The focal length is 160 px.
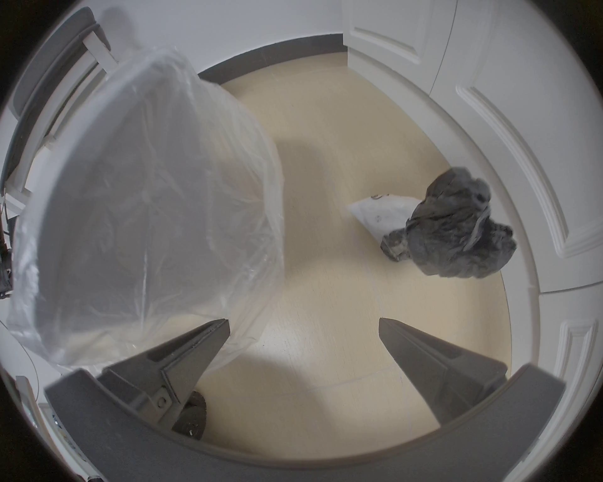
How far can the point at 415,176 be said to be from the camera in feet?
0.82

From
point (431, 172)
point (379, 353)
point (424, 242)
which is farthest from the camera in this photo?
point (431, 172)

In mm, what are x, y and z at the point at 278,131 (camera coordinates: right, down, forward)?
(-50, -254, 320)

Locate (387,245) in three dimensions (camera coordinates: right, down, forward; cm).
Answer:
(11.2, 0.4, 19.5)

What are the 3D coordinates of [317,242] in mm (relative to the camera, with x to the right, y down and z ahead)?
(25, 0, 245)

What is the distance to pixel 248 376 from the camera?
0.667 ft

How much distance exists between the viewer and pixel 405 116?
290 millimetres

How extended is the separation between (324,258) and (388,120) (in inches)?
13.98

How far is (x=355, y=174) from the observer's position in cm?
26.5

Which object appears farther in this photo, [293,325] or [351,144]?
[351,144]

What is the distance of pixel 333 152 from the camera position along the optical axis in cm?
28.3

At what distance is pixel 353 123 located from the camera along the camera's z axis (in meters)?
0.30

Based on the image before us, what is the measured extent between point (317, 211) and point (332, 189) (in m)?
0.05

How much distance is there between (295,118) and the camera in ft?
1.07

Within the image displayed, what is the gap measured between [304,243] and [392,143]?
0.910ft

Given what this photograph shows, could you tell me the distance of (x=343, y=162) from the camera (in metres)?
0.28

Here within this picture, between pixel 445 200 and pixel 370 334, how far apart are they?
194 mm

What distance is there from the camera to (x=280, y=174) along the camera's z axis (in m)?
0.28

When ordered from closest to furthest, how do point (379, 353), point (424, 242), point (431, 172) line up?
point (424, 242) → point (379, 353) → point (431, 172)

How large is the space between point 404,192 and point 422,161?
0.10m

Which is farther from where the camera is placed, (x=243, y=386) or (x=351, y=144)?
(x=351, y=144)

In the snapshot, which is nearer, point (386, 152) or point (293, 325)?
point (293, 325)

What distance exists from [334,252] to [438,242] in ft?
0.48
